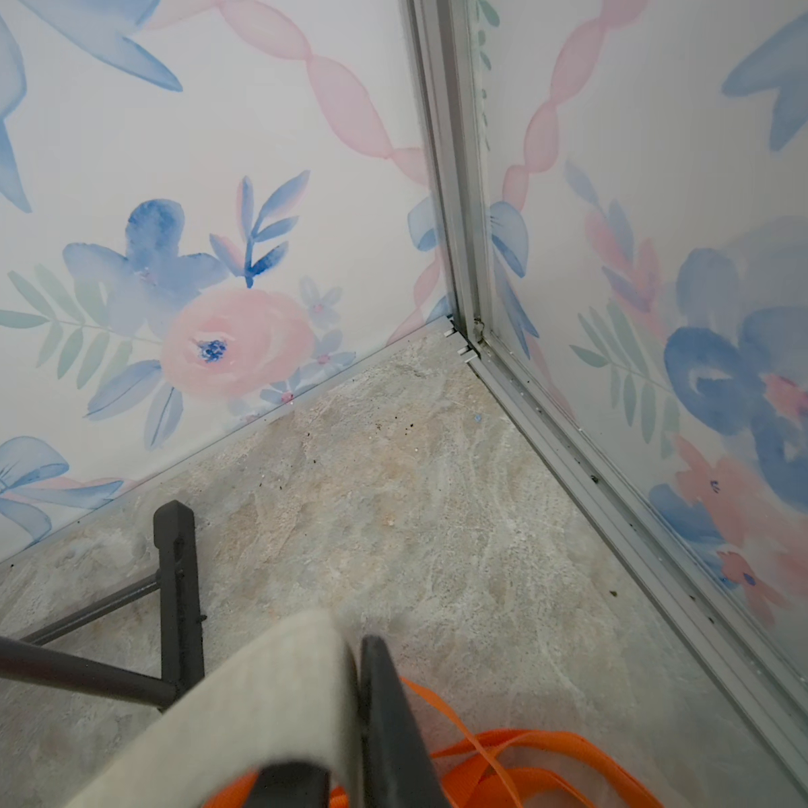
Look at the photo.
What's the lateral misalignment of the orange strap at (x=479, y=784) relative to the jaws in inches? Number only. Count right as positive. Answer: +2.7
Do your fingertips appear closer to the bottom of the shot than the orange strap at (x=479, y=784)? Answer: No
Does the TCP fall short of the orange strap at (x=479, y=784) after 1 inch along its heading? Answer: Yes
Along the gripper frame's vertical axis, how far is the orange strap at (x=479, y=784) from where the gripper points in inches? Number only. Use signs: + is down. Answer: +7.8
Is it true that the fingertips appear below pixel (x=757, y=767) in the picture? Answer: No
